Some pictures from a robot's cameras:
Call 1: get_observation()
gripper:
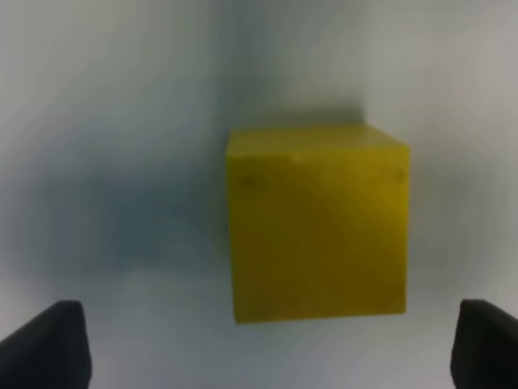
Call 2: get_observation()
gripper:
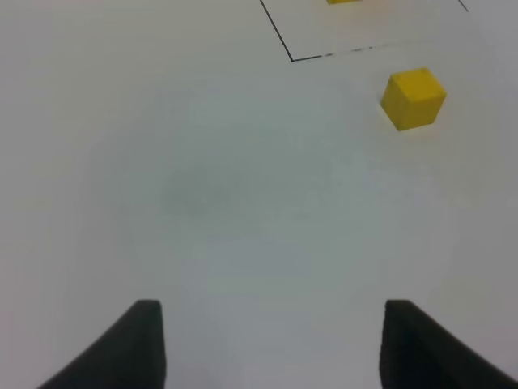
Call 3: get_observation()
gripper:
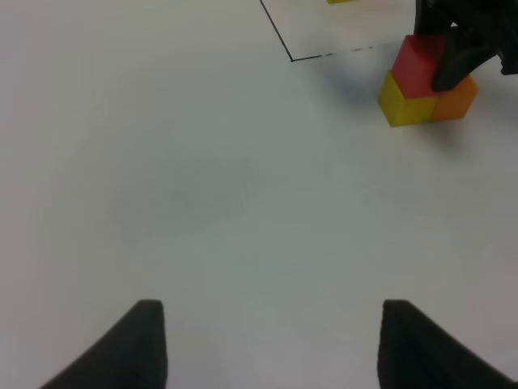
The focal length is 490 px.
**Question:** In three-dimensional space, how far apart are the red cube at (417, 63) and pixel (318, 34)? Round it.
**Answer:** I'd say 6 inches.

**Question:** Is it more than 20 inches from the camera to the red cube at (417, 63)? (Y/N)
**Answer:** N

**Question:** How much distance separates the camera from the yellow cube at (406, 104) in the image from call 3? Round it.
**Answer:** Around 18 inches.

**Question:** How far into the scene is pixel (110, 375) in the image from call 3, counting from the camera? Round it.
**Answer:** Somewhere near 3 inches.

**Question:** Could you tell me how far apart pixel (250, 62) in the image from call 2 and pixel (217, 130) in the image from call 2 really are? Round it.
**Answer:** Best guess: 4 inches.

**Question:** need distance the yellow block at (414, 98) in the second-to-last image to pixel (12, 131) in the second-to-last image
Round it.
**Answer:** Approximately 15 inches.

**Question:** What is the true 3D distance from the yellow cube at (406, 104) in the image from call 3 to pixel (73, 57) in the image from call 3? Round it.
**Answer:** Just about 14 inches.

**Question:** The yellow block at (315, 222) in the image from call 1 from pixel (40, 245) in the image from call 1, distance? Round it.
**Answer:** Best guess: 3 inches.

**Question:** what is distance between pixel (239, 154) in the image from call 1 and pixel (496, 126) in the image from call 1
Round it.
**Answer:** Around 3 inches.

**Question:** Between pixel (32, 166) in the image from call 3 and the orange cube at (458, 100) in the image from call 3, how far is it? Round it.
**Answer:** They're about 15 inches apart.

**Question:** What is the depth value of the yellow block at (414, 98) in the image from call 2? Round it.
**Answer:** It's roughly 18 inches from the lens.

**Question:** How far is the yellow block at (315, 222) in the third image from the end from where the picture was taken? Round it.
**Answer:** Roughly 4 inches from the viewpoint.

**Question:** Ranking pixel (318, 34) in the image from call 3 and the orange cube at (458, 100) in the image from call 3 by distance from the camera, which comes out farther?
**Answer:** My answer is pixel (318, 34) in the image from call 3.

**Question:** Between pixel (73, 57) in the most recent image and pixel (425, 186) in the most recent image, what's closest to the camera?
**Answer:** Looks like pixel (425, 186) in the most recent image.

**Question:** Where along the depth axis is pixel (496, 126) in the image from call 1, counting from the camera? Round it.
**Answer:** Pixel (496, 126) in the image from call 1 sits about 6 inches away.

